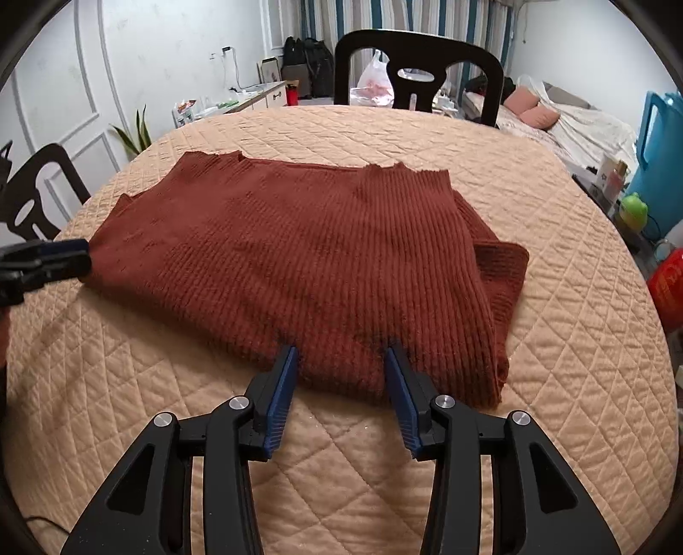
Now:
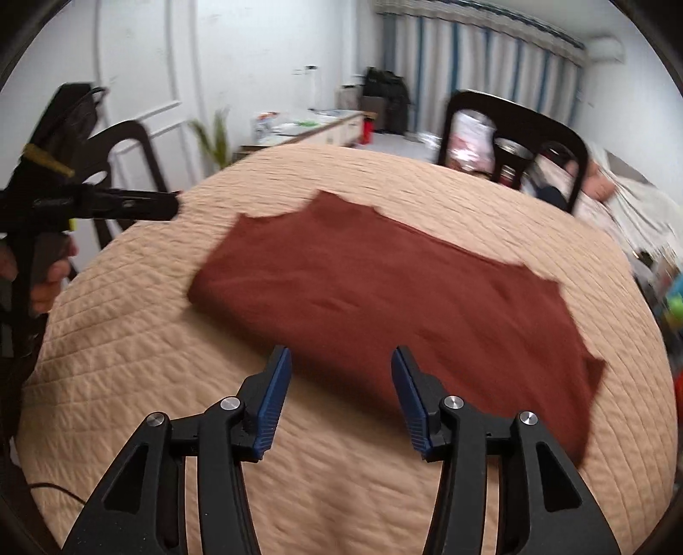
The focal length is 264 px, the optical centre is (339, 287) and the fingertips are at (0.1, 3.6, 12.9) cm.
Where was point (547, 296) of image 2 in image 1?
[424, 188]
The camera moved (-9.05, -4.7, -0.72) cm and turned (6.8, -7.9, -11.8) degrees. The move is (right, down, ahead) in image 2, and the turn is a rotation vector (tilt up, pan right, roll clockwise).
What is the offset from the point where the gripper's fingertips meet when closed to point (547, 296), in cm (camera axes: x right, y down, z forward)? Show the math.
Same point in image 1: (424, 188)
Lens distortion: too large to triangulate
Depth ≈ 19.7 cm
Right of the camera ≈ 20.2 cm
Down from the camera ≈ 1.0 cm
Offset = (right, down, depth) − fingertips = (20.2, 1.0, 19.7) − (0.1, 3.6, 12.9) = (20.1, -2.6, 6.8) cm
Between the fingers? no
